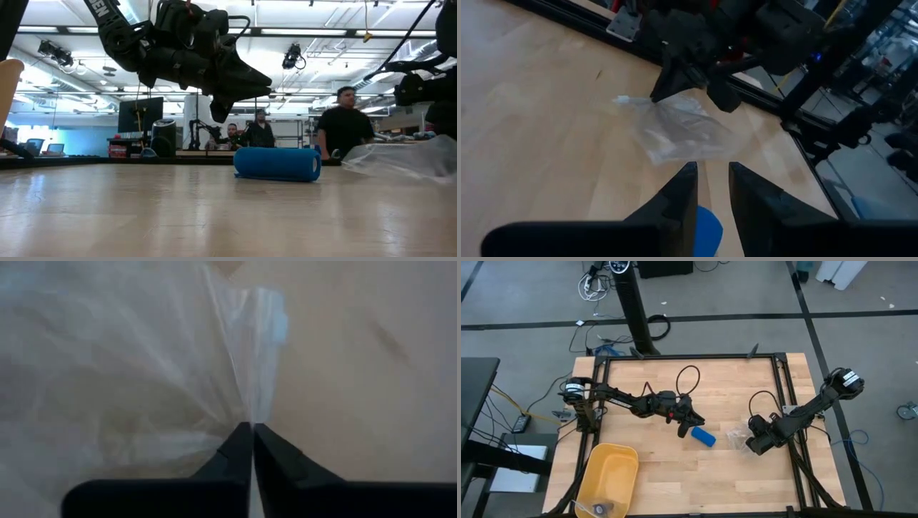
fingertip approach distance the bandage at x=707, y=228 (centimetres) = 8
